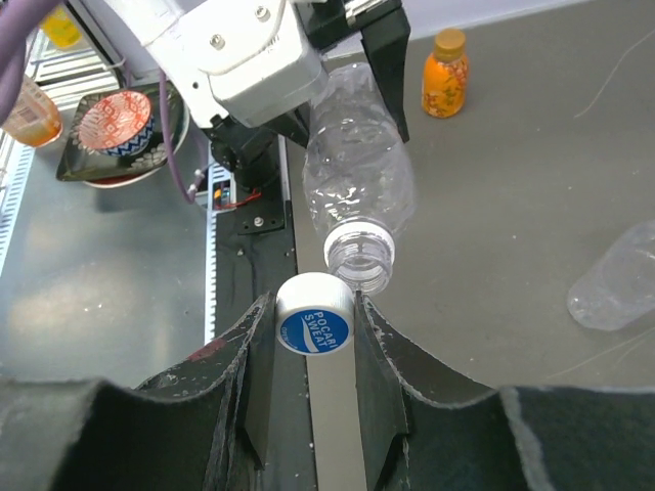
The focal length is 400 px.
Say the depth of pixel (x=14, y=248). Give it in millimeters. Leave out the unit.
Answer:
637
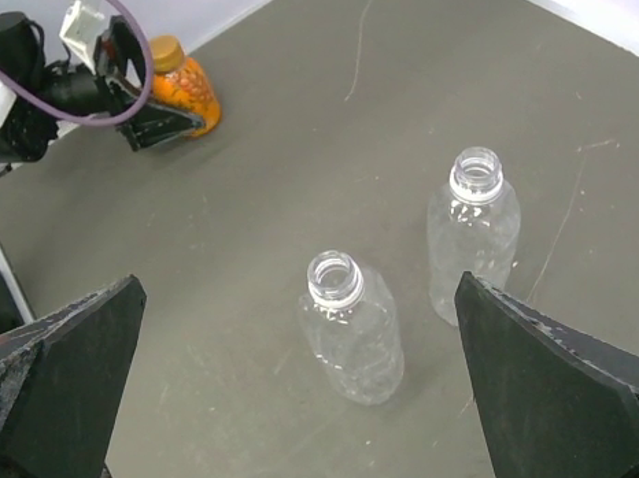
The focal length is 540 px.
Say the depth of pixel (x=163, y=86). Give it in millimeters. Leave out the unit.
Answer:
581
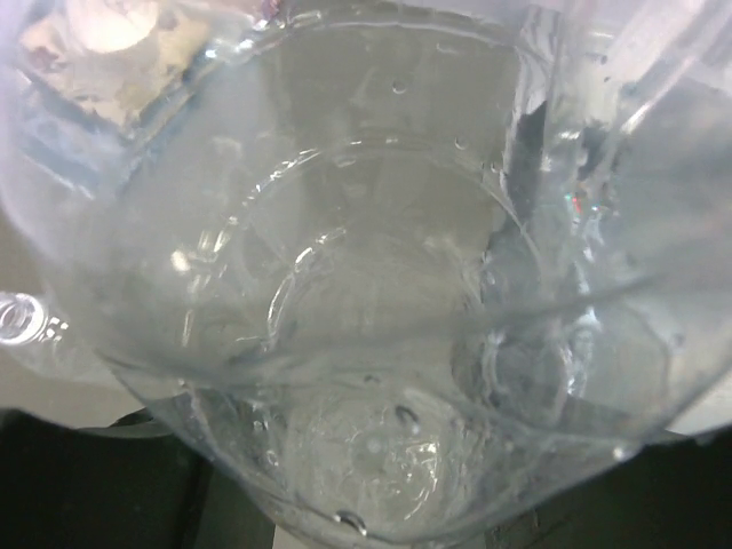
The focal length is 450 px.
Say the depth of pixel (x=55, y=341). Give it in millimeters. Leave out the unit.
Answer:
298
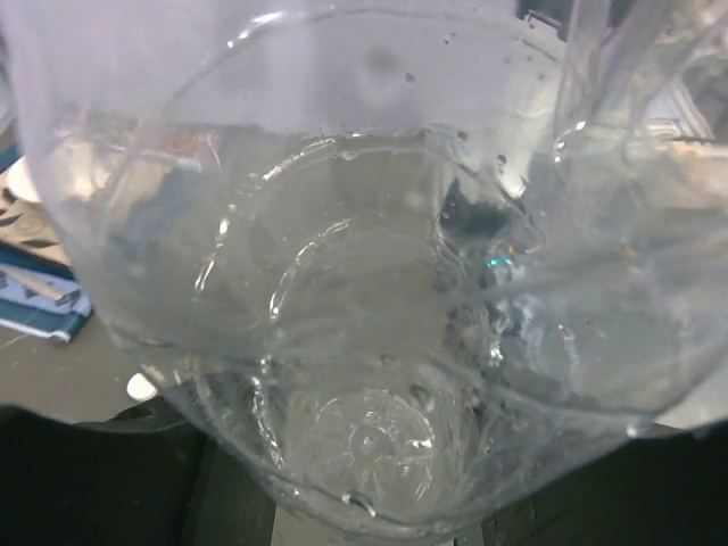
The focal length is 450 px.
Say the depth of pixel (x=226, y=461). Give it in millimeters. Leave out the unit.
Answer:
82
